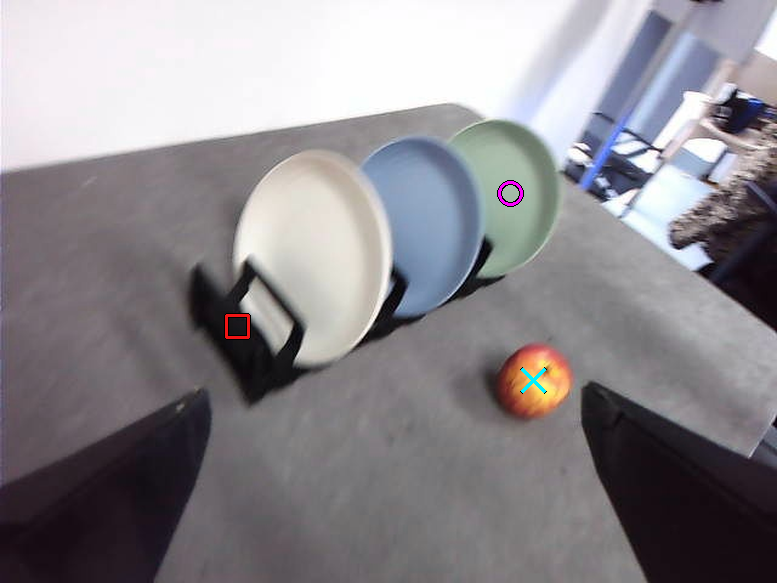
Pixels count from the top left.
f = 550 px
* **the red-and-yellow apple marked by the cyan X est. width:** 8.5 cm
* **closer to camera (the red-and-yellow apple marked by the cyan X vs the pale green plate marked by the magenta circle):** the red-and-yellow apple
